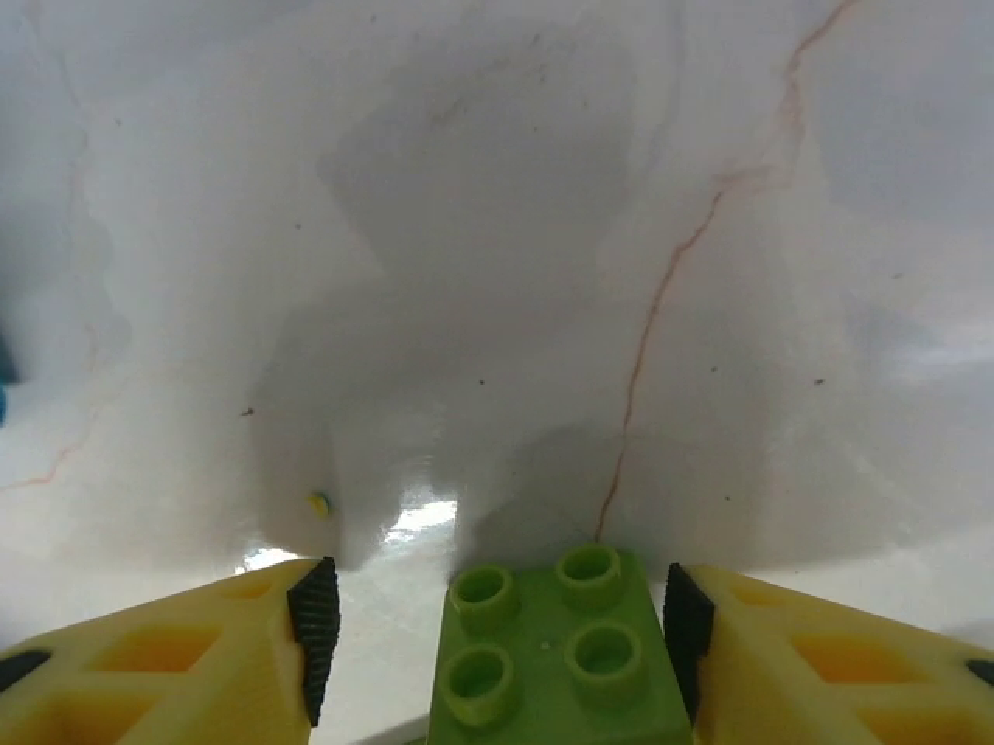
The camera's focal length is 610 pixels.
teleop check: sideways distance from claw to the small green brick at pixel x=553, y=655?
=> right 0.7cm
